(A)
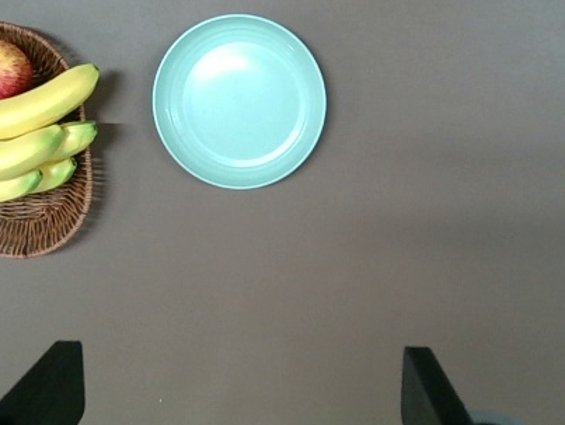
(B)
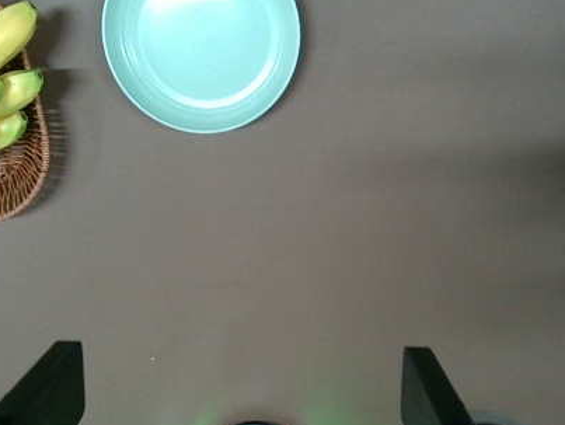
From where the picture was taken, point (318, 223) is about 62.2 cm away.
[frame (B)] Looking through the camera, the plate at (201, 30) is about 54.2 cm away.
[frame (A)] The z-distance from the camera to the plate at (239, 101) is 62.9 cm.
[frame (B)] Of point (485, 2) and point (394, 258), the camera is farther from point (394, 258).
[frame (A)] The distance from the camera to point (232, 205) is 66.7 cm.
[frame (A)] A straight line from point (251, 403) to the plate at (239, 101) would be 39.5 cm long.
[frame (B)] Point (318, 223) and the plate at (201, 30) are 24.7 cm apart.
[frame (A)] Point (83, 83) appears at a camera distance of 57.5 cm.
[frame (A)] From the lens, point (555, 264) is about 67.3 cm away.
